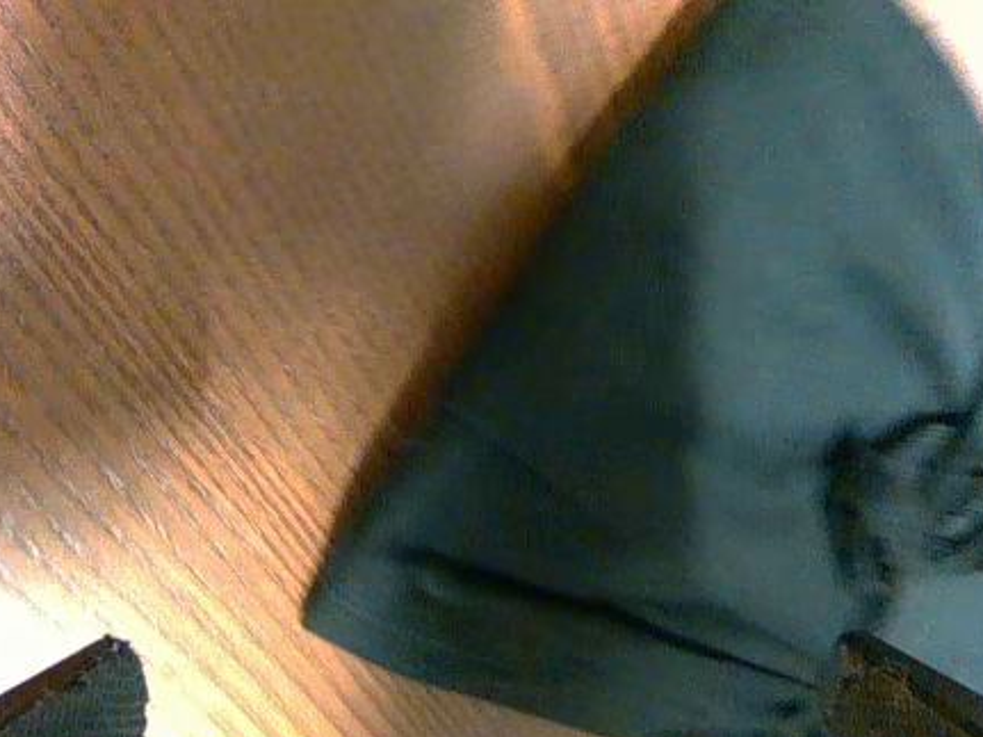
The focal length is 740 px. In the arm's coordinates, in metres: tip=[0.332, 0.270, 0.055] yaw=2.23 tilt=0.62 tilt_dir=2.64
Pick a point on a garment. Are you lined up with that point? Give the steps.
Garment: pixel (774, 443)
Going straight down, the gripper lands at: (280, 515)
Gap right in the picture: about 0.124 m
Gap up in the picture: about 0.004 m
Picture right, in the arm's axes = (cos(yaw), sin(yaw)) = (cos(2.23), sin(2.23)) = (-0.612, 0.790)
Picture up, in the arm's axes = (-sin(yaw), cos(yaw)) = (-0.790, -0.612)
Move = gap right * picture right + gap up * picture up = 0.124 * (-0.612, 0.790) + 0.004 * (-0.790, -0.612) = (-0.079, 0.096) m
Target = tip + move = (0.332, 0.270) + (-0.079, 0.096) = (0.253, 0.366) m
Length of the move = sqrt((-0.079)^2 + 0.096^2) = 0.124 m
Lined up (within 0.02 m)? 0.124 >= 0.02, so no
